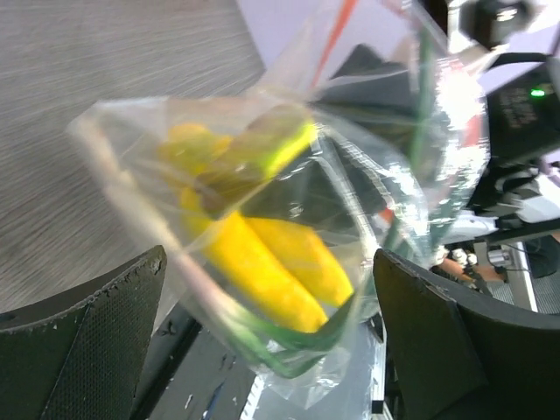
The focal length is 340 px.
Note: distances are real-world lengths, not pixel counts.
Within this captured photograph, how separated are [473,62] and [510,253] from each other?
0.908 m

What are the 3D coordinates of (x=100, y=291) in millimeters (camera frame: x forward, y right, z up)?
(92, -49, -22)

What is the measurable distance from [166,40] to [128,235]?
0.255 m

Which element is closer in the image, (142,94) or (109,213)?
(109,213)

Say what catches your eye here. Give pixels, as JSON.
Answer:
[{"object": "bag", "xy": [394, 201]}, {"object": "yellow bananas", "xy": [262, 262]}]

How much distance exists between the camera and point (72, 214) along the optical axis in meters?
0.260

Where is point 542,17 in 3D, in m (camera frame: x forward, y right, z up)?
(0.171, 0.132, 0.098)

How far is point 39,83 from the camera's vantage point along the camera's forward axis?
0.262 metres

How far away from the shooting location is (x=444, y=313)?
87 millimetres

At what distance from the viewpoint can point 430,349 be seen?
0.095 m

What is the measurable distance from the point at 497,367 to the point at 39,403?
0.091m

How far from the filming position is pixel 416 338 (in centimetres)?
10.4

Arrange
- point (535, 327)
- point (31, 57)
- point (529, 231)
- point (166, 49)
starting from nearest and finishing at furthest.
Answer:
point (535, 327), point (31, 57), point (166, 49), point (529, 231)

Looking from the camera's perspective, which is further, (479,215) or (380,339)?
(380,339)

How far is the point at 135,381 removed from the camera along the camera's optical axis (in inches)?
4.30

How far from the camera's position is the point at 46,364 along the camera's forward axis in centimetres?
6.7

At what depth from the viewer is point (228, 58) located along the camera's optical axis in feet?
1.784

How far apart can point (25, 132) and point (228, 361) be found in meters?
0.285
